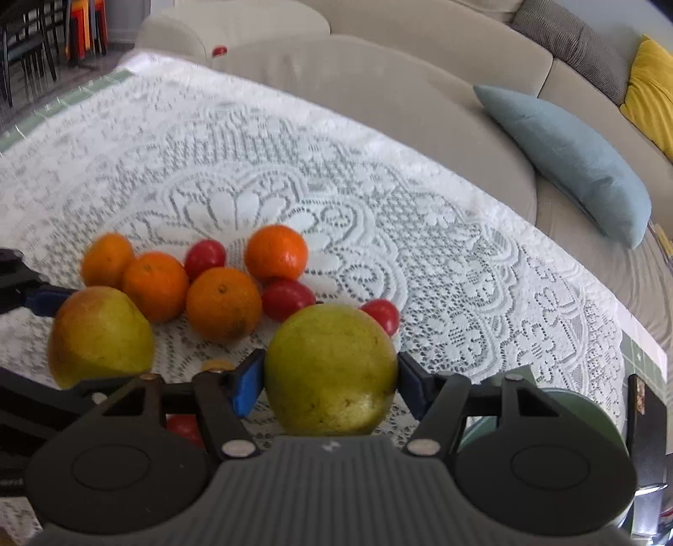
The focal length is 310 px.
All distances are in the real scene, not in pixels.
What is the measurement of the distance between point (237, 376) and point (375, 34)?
115.8 centimetres

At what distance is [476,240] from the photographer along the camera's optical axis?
0.32 meters

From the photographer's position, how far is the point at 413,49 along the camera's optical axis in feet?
2.66

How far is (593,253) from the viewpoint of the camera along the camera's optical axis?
1.318 feet

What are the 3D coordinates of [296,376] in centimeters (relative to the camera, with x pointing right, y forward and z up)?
(-1.4, 11.3, -3.5)

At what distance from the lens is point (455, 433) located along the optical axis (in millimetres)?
62

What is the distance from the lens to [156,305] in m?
0.17

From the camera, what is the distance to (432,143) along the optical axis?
42.7 centimetres

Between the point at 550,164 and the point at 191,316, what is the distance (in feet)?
2.06

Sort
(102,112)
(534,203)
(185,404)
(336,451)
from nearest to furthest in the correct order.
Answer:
(336,451)
(185,404)
(102,112)
(534,203)

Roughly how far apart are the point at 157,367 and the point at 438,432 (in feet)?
0.58

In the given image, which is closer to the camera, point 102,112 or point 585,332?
point 585,332

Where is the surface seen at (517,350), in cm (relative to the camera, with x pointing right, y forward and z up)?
(16.7, 24.4, -6.1)

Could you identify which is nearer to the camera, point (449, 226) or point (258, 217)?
point (258, 217)

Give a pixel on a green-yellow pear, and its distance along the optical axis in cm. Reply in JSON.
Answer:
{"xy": [330, 370], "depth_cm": 11.1}

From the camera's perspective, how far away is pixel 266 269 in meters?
0.20

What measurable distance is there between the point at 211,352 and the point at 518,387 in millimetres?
173

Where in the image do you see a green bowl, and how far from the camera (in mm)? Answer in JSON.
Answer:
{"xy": [589, 412], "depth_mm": 129}

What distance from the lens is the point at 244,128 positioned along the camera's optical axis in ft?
1.10
